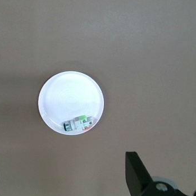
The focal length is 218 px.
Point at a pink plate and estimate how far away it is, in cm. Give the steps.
Pixel: (70, 91)
Endpoints: (38, 103), (104, 103)
Size in the image = 104 - 38 = 66 px
True size ≈ 18.7 cm
Depth = focal length * true size / size in the image = 218 * 18.7 / 66 = 61.8 cm
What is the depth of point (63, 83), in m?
0.616
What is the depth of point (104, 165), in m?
0.658
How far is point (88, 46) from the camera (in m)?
0.607
